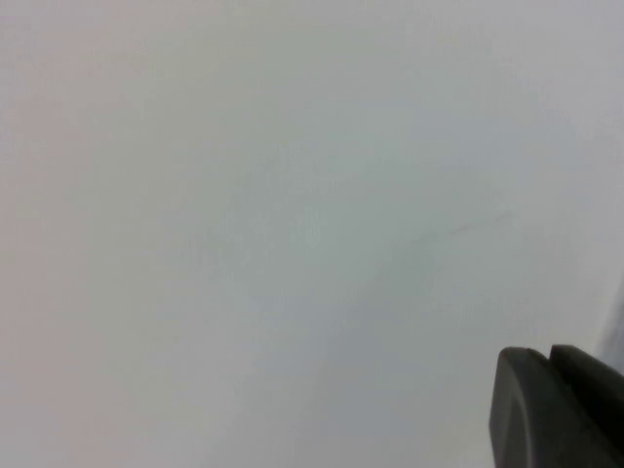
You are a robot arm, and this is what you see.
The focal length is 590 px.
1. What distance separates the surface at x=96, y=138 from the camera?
Approximately 15.9 in
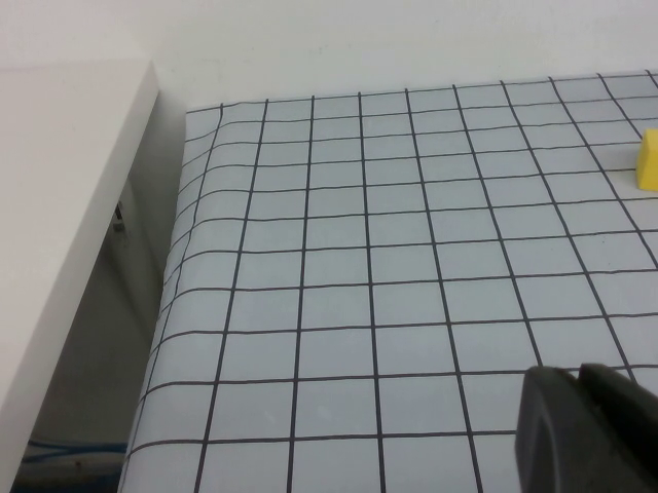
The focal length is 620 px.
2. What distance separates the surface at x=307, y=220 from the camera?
Approximately 21.1 in
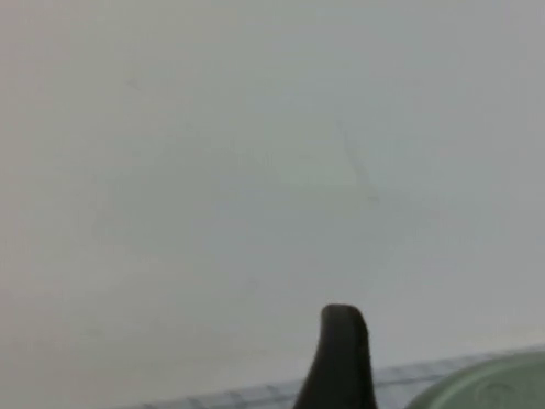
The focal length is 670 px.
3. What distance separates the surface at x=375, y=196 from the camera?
Approximately 26.1 in
